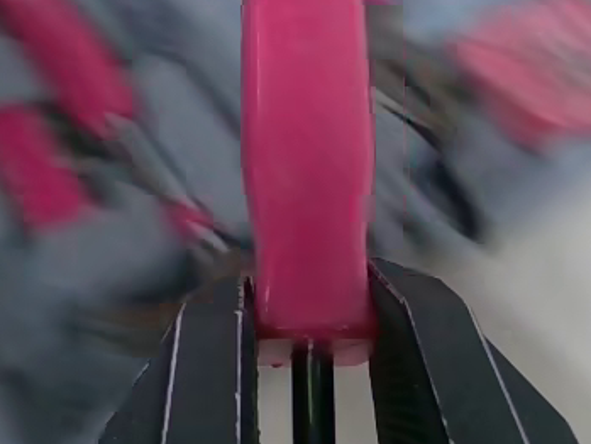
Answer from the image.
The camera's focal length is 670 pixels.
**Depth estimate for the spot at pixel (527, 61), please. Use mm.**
233 millimeters

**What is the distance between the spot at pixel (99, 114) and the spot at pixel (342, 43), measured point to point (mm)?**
114 millimeters

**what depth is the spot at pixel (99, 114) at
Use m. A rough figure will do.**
0.19 meters

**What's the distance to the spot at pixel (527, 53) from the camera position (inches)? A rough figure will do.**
9 inches

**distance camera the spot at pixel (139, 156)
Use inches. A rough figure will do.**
8 inches

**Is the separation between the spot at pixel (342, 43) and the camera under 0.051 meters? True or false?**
false

